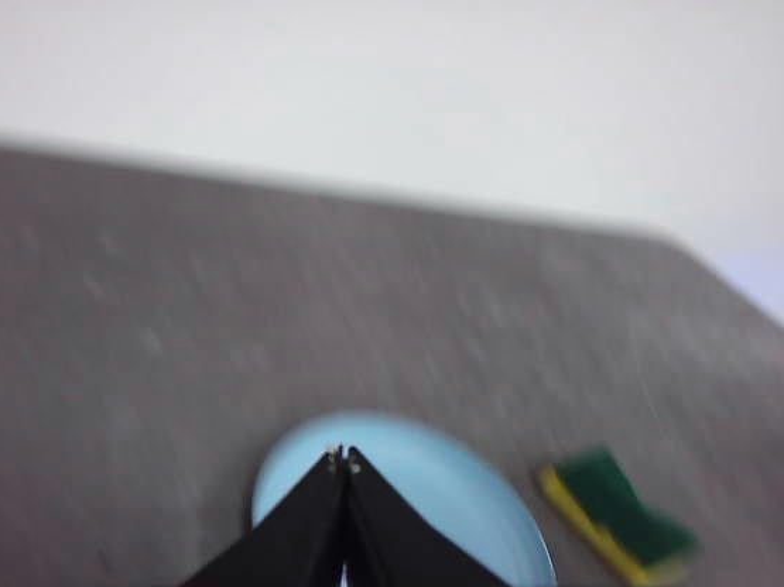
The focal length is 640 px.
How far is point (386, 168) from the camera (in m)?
0.848
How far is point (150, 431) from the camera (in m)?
0.433
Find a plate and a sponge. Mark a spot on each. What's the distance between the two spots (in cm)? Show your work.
Plate: pixel (445, 495), depth ≈ 46.3 cm
Sponge: pixel (618, 514), depth ≈ 48.4 cm
Difference in the image plane ≈ 13.4 cm
Depth difference = 48.4 - 46.3 = 2.1 cm
Distance = √(difference in the image plane² + depth difference²) = √(13.4² + 2.1²) = 13.6 cm
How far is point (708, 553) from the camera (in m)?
0.521
